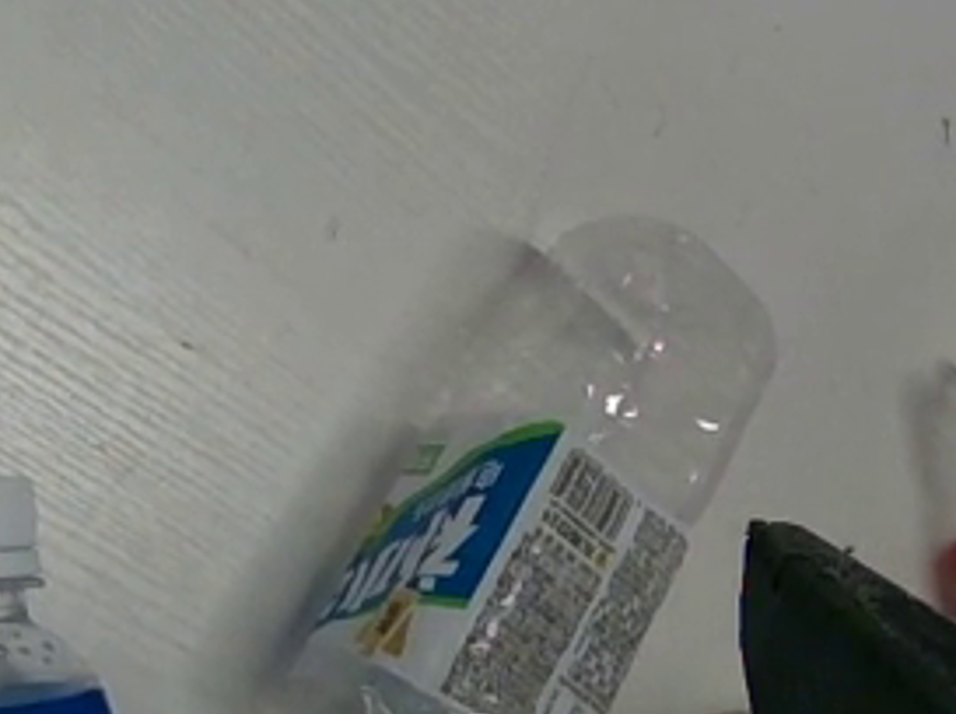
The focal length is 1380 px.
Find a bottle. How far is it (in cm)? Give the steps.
Position in the image: (467, 663)
Opposite edges: (373, 528), (633, 658)
Size in pixels = sqrt((633 - 373)^2 + (658 - 528)^2) = 291 px
Actual size: about 7.0 cm
Distance = focal length * actual size / size in pixels = 1380 * 7.0 / 291 = 33.2 cm
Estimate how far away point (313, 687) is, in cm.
31.8
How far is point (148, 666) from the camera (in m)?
0.330
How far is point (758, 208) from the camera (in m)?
0.443
